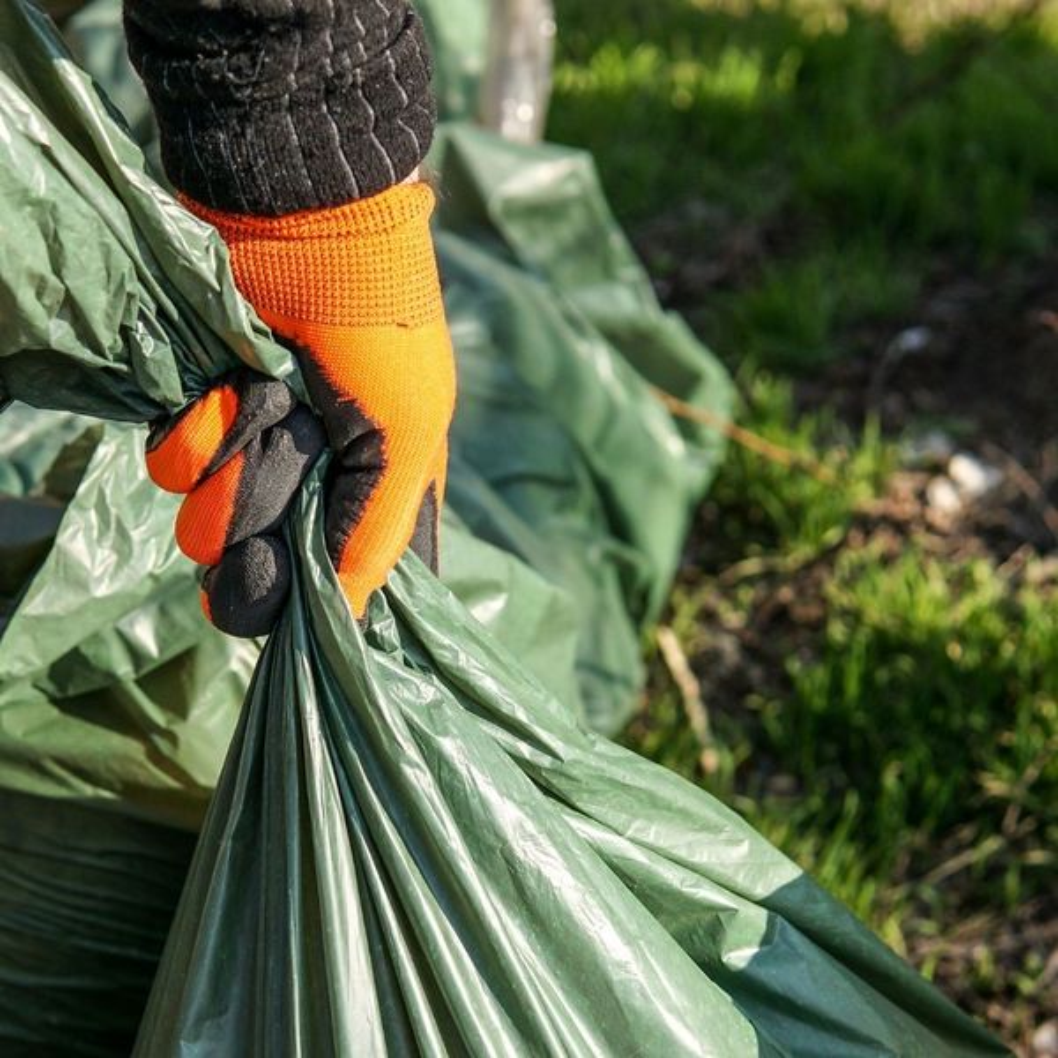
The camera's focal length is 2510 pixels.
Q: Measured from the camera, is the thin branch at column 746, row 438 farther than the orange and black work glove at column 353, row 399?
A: yes
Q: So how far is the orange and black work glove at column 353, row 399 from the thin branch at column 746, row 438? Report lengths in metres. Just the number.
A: 0.711
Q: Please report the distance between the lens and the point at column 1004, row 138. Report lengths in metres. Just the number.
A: 1.905
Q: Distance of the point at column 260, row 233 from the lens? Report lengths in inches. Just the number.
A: 34.3
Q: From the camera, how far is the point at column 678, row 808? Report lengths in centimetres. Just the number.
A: 96.0
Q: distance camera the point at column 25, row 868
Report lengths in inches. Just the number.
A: 41.1
